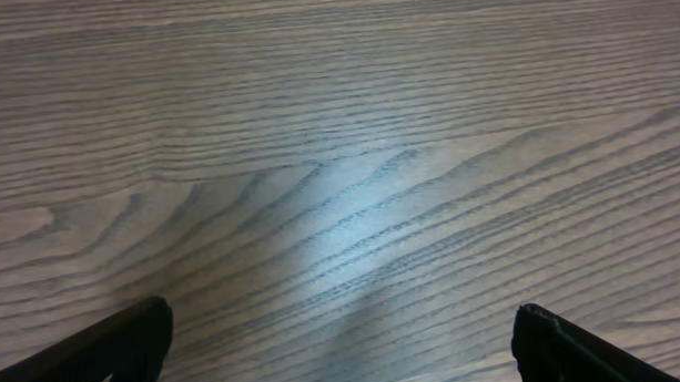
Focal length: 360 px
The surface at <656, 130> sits 226 millimetres from the camera.
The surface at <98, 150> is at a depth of 181 millimetres.
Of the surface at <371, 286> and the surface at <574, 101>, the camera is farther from the surface at <574, 101>.
